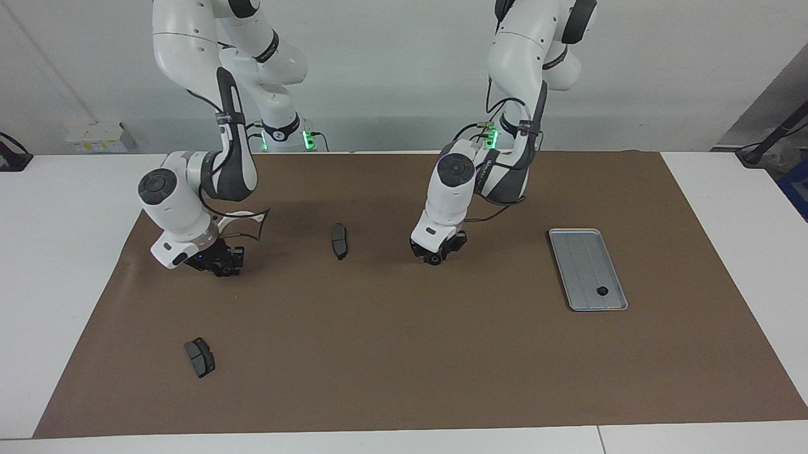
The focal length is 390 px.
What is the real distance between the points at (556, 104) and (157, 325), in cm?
183.7
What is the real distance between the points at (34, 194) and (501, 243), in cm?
132.7
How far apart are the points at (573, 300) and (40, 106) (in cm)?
232.3
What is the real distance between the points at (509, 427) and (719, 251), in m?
0.78
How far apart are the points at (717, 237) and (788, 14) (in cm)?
123.5
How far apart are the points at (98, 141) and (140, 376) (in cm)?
153.7
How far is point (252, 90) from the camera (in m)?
1.15
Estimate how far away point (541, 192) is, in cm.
115.1
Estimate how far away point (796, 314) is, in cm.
95.4
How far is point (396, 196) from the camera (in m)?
1.14
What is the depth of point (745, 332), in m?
0.92
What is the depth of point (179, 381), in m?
0.82
